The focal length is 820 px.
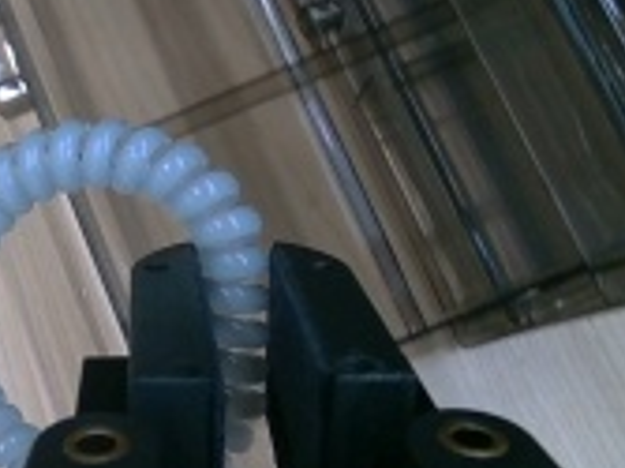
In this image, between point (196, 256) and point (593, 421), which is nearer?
point (196, 256)

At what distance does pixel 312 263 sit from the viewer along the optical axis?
0.093m

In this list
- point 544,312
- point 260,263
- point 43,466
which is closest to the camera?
point 43,466

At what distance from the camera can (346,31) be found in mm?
267

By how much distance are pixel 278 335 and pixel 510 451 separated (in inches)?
1.07

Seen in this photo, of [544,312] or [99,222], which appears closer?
[544,312]

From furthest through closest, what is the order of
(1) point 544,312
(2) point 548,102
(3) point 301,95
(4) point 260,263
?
(3) point 301,95
(1) point 544,312
(2) point 548,102
(4) point 260,263

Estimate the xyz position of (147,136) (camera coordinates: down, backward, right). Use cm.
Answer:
(-1.0, -8.5, -1.8)

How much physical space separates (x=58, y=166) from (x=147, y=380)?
0.026m

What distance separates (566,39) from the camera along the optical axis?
0.163m

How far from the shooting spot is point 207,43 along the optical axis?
0.257 m

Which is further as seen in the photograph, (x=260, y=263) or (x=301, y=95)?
(x=301, y=95)

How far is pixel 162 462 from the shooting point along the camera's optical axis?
0.066m

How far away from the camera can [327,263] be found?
0.094 m

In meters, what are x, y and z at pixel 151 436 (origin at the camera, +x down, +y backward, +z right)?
(0.017, -0.067, -0.014)

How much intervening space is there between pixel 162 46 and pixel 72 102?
34 mm

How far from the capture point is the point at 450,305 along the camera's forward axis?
25.4cm

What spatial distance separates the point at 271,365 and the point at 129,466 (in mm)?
29

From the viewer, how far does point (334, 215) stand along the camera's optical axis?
25.3 centimetres

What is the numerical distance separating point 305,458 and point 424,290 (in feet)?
0.583

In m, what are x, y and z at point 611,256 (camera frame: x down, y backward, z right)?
(0.005, -0.176, 0.058)

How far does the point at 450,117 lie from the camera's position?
270mm

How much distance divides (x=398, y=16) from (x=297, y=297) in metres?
0.202
